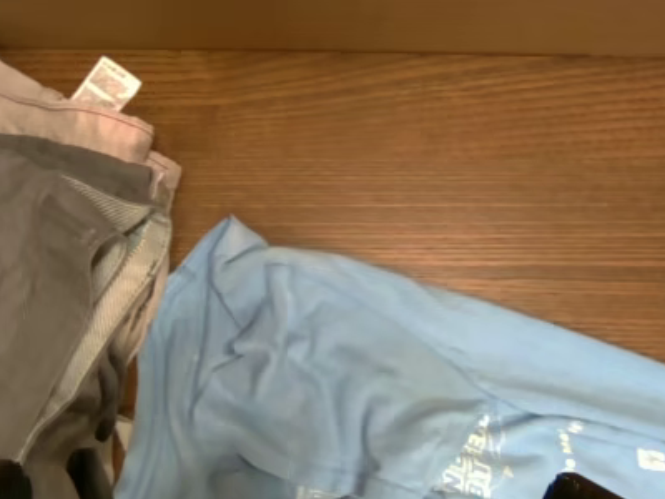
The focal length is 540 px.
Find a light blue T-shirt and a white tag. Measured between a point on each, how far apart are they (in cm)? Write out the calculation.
Light blue T-shirt: pixel (371, 413), depth ≈ 37.5 cm
White tag: pixel (108, 88), depth ≈ 40.7 cm
Gap across the image ≈ 30.7 cm
Depth gap = 40.7 − 37.5 = 3.2 cm
Straight-line distance = √(gap across the image² + depth gap²) = √(30.7² + 3.2²) = 30.9 cm
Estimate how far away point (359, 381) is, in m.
0.38
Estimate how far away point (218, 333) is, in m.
0.38
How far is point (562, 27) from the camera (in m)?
0.37
